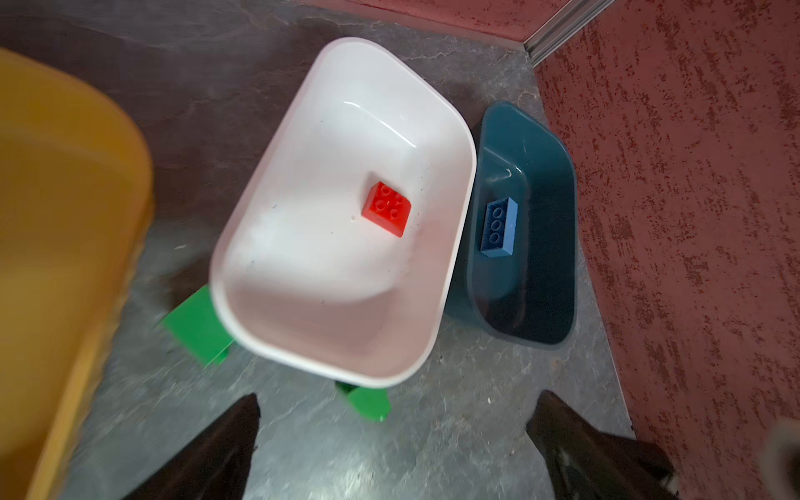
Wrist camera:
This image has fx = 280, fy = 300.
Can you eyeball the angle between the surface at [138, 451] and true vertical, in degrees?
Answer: approximately 90 deg
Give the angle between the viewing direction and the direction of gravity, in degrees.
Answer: approximately 31 deg
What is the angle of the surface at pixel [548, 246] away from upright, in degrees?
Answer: approximately 5 deg
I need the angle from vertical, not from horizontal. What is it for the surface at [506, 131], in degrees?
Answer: approximately 8 deg
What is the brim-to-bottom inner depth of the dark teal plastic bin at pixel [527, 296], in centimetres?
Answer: approximately 6.3 centimetres
